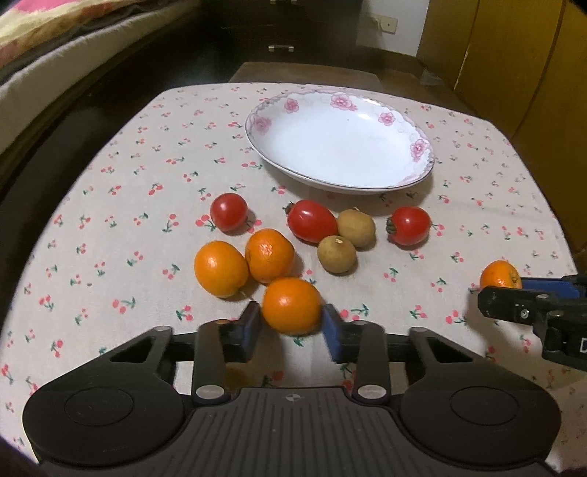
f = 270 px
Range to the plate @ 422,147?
248 mm
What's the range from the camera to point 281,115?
285 mm
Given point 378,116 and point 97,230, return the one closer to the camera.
point 97,230
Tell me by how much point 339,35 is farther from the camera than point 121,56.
459 mm
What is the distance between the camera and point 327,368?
156 mm
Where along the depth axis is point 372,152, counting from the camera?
273 mm
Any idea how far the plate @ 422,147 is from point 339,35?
877 mm
